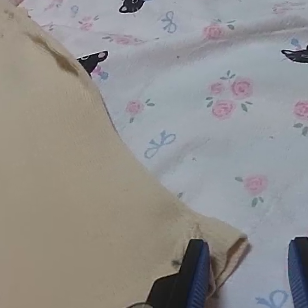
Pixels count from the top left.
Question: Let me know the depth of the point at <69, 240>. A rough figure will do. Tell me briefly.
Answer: 146 mm from the camera.

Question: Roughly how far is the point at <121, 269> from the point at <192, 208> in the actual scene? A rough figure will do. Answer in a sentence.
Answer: I get 42 mm.

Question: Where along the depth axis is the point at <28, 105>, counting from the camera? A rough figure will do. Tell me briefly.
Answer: Looks like 205 mm.

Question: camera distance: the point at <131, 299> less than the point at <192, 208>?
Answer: Yes.

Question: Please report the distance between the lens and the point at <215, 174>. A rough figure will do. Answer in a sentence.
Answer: It's roughly 158 mm from the lens.

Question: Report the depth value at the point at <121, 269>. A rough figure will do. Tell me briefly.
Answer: 133 mm.

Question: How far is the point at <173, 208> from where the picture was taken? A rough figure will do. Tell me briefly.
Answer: Roughly 148 mm from the viewpoint.

